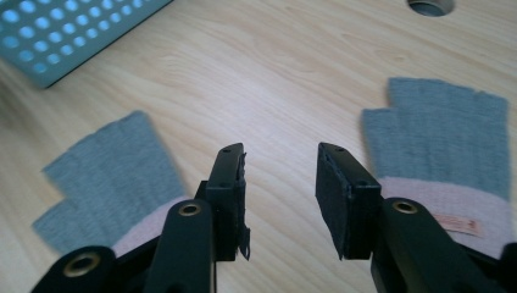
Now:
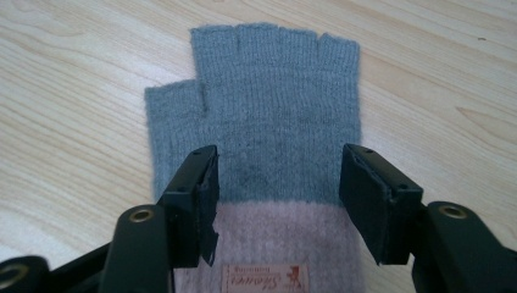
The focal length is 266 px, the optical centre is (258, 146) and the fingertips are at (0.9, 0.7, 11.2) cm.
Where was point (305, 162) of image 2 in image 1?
[473, 167]
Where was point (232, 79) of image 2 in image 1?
[418, 112]
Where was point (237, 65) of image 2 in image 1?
[421, 103]
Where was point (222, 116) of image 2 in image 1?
[414, 132]
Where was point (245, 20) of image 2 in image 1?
[418, 74]
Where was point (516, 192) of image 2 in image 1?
out of view
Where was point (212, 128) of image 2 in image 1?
[408, 138]
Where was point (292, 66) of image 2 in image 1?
[458, 109]
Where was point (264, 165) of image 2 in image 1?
[446, 163]
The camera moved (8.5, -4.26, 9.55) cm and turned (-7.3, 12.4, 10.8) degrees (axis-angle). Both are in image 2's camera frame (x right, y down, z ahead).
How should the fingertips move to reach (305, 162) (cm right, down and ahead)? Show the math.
In image 1: (473, 167)
Lens distortion: small
Corrected for the turn = (473, 167) rotated by (7.3, -12.4, -10.8) degrees = (389, 102)
Disparity in x = 389 - 305 = 84 px
Pixels from centre = 389 - 258 = 131 px
Depth = (focal length × move right - pixels from centre × move ahead) / disparity = (266 × 8.5 - 131 × 9.55) / 84 = (2261 - 1251.05) / 84 = 1009.95 / 84 = 12.0 cm
Right of the camera = (x - centre x) × depth / focal length = (305 - 258) × 12.0 / 266 = 2.1 cm
Down from the camera = (y - centre y) × depth / focal length = (162 - 146) × 12.0 / 266 = 0.7 cm
Offset = (right, down, depth) - fingertips = (2.1, 0.7, 12.0) - (0.9, 0.7, 11.2) = (1.2, 0.0, 0.8) cm
Would closing now pinch that exact spot? maybe
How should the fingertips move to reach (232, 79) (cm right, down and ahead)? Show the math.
In image 1: (418, 112)
Lens distortion: small
Corrected for the turn = (418, 112) rotated by (7.3, -12.4, -10.8) degrees = (340, 59)
Disparity in x = 340 - 232 = 108 px
Pixels from centre = 340 - 258 = 82 px
Depth = (focal length × move right - pixels from centre × move ahead) / disparity = (266 × 8.5 - 82 × 9.55) / 108 = (2261 - 783.1) / 108 = 1477.9 / 108 = 13.7 cm
Right of the camera = (x - centre x) × depth / focal length = (232 - 258) × 13.7 / 266 = -1.3 cm
Down from the camera = (y - centre y) × depth / focal length = (79 - 146) × 13.7 / 266 = -3.5 cm
Offset = (right, down, depth) - fingertips = (-1.3, -3.5, 13.7) - (0.9, 0.7, 11.2) = (-2.2, -4.2, 2.5) cm
Would closing now pinch that exact spot? no
